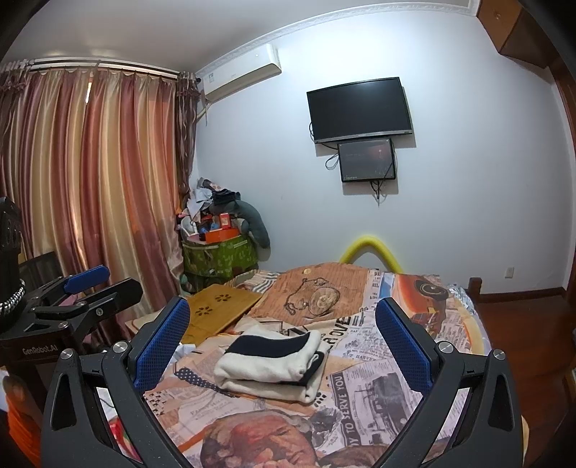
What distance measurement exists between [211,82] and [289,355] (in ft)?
7.691

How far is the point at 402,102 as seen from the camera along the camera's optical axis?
114.2cm

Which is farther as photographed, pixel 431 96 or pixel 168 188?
pixel 168 188

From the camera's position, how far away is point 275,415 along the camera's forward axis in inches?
11.58

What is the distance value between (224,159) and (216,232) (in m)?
0.820

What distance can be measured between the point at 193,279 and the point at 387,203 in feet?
5.976

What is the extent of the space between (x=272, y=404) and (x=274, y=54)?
87.16 inches

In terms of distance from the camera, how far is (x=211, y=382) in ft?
1.394

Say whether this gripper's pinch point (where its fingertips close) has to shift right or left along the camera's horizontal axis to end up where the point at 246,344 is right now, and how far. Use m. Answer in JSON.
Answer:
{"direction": "left", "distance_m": 0.084}

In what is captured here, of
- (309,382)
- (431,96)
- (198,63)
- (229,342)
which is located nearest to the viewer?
(309,382)

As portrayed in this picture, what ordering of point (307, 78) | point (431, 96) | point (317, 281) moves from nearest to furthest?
point (317, 281), point (431, 96), point (307, 78)

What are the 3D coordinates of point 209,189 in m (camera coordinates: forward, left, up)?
(2.036, 0.686, 0.480)

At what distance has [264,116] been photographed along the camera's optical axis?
5.695 ft

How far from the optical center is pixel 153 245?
1.652 metres

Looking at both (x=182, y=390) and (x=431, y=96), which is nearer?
(x=182, y=390)

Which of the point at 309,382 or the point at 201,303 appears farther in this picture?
the point at 201,303

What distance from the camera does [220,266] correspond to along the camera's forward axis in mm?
1729

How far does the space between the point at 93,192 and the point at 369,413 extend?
1.942 m

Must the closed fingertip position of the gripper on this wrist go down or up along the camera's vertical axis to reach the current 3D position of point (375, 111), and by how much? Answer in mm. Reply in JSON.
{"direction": "up", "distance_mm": 921}

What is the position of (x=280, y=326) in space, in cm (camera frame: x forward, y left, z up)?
(73.1, 0.0, -30.1)

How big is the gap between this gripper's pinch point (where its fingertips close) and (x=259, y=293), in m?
0.945

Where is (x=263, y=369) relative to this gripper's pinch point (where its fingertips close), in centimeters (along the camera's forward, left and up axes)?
(24.0, 3.4, -21.0)

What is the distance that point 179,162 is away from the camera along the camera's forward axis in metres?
1.987

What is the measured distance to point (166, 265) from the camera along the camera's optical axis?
171.0 centimetres

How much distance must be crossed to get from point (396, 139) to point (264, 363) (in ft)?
5.125

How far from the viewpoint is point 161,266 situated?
167.6 centimetres

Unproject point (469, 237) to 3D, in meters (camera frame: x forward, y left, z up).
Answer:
(1.182, -1.367, 0.019)
